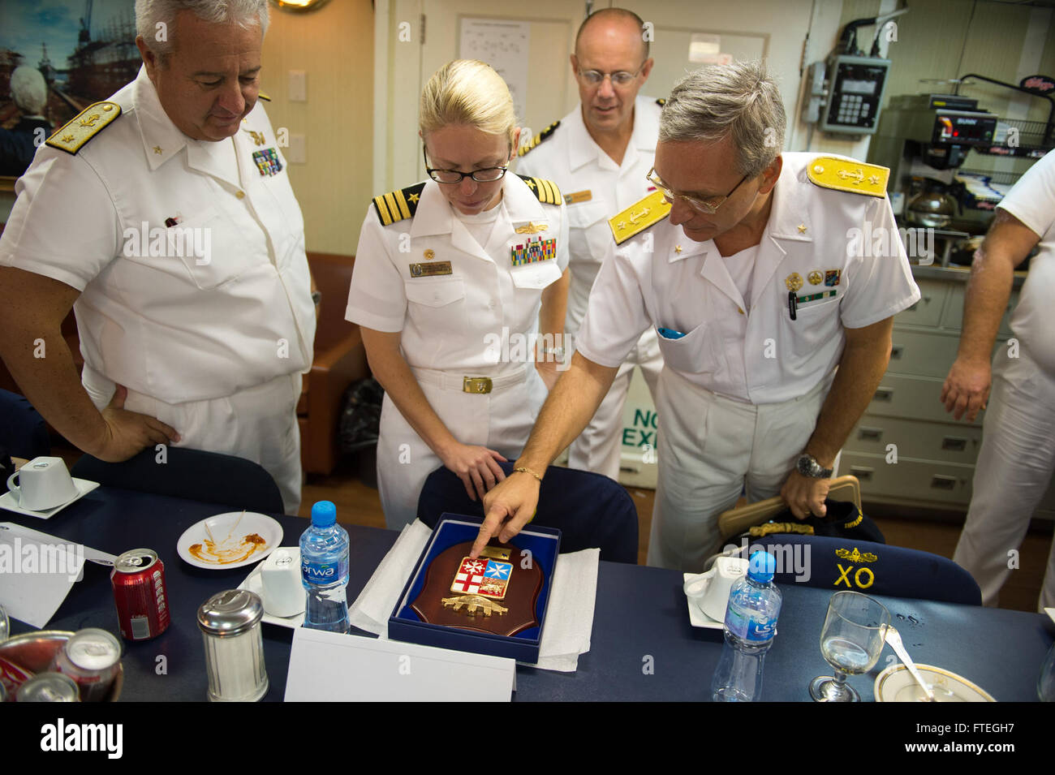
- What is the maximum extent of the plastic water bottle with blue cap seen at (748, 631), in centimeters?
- I'd put the plastic water bottle with blue cap seen at (748, 631) at 19.5cm.
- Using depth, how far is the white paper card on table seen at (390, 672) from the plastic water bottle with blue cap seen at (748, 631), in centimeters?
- I'd say 43.5cm.
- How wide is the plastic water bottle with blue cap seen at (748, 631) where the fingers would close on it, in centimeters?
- About 6.2cm, judging by the image.
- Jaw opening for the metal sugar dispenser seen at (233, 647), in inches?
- Looks like 2.7in.
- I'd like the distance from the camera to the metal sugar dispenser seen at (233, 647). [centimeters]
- The metal sugar dispenser seen at (233, 647) sits about 104.3cm away.
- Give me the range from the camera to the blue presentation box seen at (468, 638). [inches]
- It's 44.8in away.
